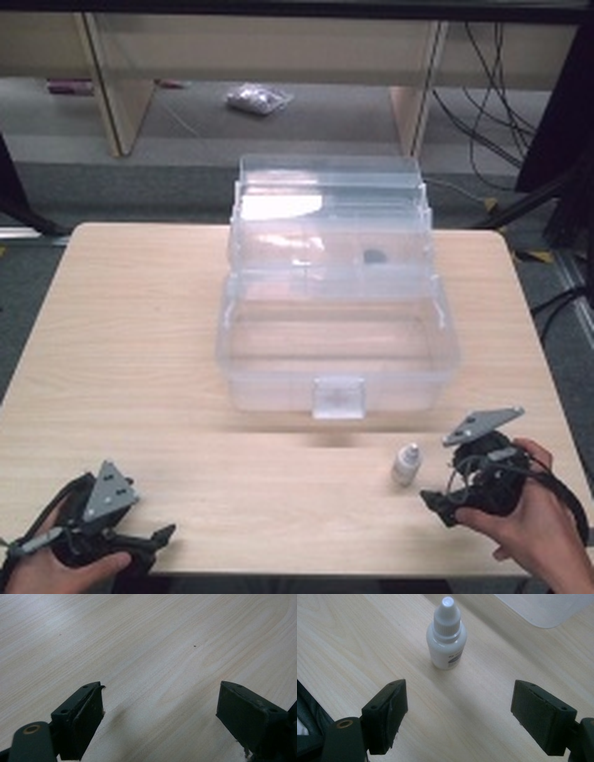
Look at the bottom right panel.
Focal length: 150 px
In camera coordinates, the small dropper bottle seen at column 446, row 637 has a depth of 10 cm.
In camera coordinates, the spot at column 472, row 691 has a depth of 16 cm.
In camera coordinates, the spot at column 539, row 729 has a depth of 7 cm.
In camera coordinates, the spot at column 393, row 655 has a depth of 16 cm.
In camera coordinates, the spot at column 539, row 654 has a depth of 16 cm.
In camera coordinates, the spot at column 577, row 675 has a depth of 16 cm.
